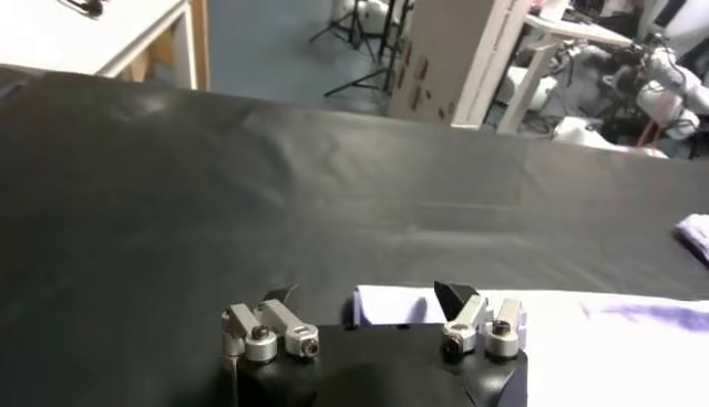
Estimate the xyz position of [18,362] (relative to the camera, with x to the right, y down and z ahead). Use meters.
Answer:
(-0.161, 0.075, 0.173)

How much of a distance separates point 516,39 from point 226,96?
38.71 inches

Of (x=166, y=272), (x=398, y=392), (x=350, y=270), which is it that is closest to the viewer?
(x=398, y=392)

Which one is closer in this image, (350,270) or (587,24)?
(350,270)

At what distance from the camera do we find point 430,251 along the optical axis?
11.12 inches

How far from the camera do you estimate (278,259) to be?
249mm

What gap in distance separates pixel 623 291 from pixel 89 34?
25.86 inches

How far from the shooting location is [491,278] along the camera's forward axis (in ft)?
0.899

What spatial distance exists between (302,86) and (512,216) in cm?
217.6

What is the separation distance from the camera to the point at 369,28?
10.756 ft

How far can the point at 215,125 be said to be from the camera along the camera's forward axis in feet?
1.160

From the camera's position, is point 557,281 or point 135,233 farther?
point 557,281

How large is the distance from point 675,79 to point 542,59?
54.2cm

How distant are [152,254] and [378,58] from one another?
119.15 inches

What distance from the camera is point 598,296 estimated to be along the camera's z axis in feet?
0.862

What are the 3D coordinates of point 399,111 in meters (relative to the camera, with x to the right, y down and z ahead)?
(0.216, -0.455, 1.769)

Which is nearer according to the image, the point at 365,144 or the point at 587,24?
the point at 365,144

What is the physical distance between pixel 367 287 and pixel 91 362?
15.0 centimetres

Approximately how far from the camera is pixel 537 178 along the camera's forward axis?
1.305 feet

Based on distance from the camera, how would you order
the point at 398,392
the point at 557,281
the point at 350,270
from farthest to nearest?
the point at 557,281 → the point at 350,270 → the point at 398,392

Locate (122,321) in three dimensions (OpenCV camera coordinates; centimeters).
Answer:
(-12.7, 6.3, 19.7)

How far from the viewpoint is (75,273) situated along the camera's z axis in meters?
0.212

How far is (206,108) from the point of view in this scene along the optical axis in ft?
1.221
